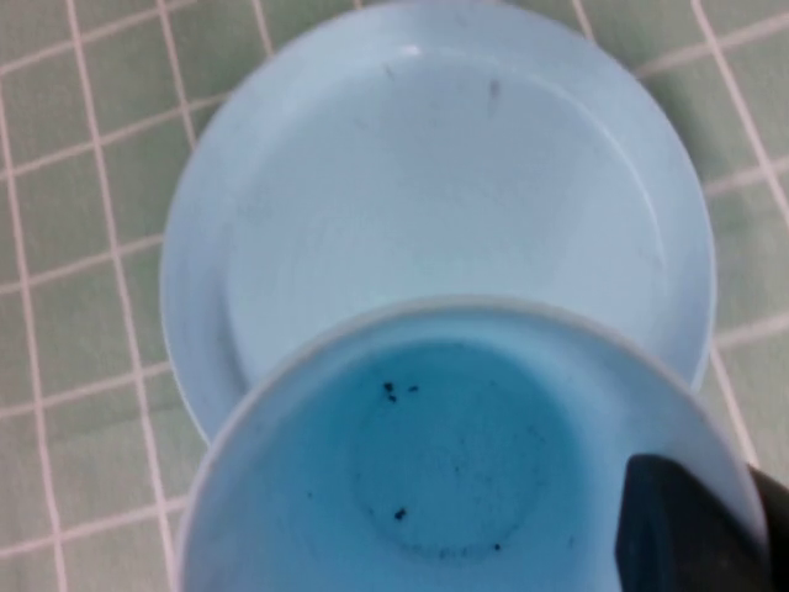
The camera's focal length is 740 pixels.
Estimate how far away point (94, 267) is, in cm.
31.3
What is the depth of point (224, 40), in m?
0.32
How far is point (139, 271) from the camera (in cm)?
30.9
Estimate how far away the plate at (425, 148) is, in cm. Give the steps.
Real span ≈ 19.9 cm
Opposite edges: (165, 236), (697, 178)
Apparent span = sqrt((697 - 165)^2 + (236 - 178)^2) = 535 px
Depth = focal length * real span / apparent span = 740 * 19.9 / 535 = 27.5 cm
